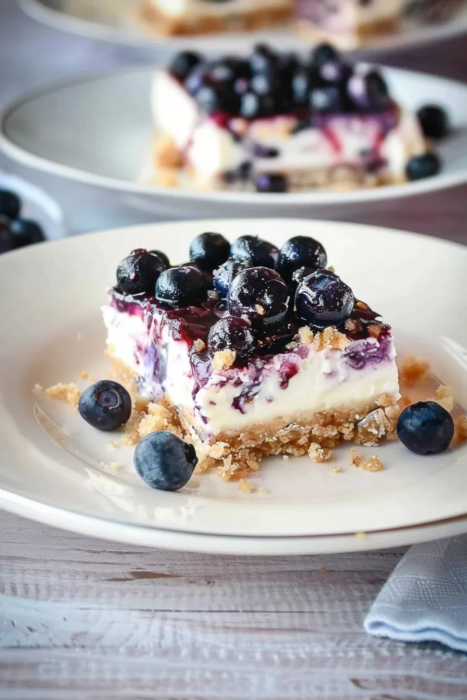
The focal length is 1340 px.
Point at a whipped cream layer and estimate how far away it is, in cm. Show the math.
Position in the image: (250, 382)
Edge pixels: (109, 352), (397, 392)
Size in pixels = √((397 - 109)² + (392 - 352)²) = 291 px
Physical size ≈ 7.3 cm
Distance from the camera = focal length × physical size / size in pixels = 1340 × 7.3 / 291 = 33.6 cm
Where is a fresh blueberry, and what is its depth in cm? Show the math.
Position in the image: (164, 461)
Edge pixels: (136, 446), (191, 474)
Size in pixels = √((191 - 136)² + (474 - 446)²) = 62 px
Physical size ≈ 1.4 cm
Distance from the camera = focal length × physical size / size in pixels = 1340 × 1.4 / 62 = 30.3 cm
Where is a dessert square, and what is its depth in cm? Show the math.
Position in the image: (250, 353)
Edge pixels: (103, 309), (399, 395)
Size in pixels = √((399 - 103)² + (395 - 309)²) = 308 px
Physical size ≈ 7.7 cm
Distance from the camera = focal length × physical size / size in pixels = 1340 × 7.7 / 308 = 33.5 cm
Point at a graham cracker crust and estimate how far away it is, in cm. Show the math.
Position in the image: (260, 435)
Edge pixels: (125, 427), (394, 433)
Size in pixels = √((394 - 125)² + (433 - 427)²) = 269 px
Physical size ≈ 6.7 cm
Distance from the camera = focal length × physical size / size in pixels = 1340 × 6.7 / 269 = 33.4 cm
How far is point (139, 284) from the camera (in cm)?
35.0
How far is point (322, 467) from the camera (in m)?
0.326
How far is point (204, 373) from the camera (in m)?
0.329
